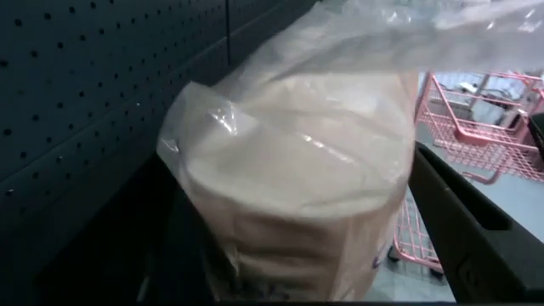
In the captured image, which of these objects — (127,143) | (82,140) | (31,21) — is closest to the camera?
(31,21)

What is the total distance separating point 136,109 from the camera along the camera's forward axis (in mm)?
372

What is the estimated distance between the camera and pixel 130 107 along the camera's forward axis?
0.361m

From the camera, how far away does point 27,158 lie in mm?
257

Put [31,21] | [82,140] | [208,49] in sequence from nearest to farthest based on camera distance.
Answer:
[31,21] < [82,140] < [208,49]

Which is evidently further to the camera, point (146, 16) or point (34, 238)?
point (146, 16)

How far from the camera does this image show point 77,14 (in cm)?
26.9

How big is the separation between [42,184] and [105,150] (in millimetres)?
77

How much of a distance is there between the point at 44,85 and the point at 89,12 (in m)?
0.088

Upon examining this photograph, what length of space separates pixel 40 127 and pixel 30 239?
0.104m

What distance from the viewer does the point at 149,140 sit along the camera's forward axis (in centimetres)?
37.9

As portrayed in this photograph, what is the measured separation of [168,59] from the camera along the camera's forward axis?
0.414m

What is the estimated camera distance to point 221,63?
579 millimetres

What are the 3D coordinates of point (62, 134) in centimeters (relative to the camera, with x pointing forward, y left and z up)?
(28.1, 21.2, 2.7)

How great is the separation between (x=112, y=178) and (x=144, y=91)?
0.424 ft

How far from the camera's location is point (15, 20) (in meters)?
0.225

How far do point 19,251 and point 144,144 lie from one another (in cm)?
17.0

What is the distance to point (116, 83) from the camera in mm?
332

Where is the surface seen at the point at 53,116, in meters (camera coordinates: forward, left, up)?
(0.269, 0.211, 0.044)

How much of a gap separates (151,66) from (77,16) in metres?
0.115

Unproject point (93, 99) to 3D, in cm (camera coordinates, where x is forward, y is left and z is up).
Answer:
(30.6, 19.6, 6.8)

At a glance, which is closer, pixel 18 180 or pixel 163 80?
pixel 18 180

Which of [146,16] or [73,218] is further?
[146,16]
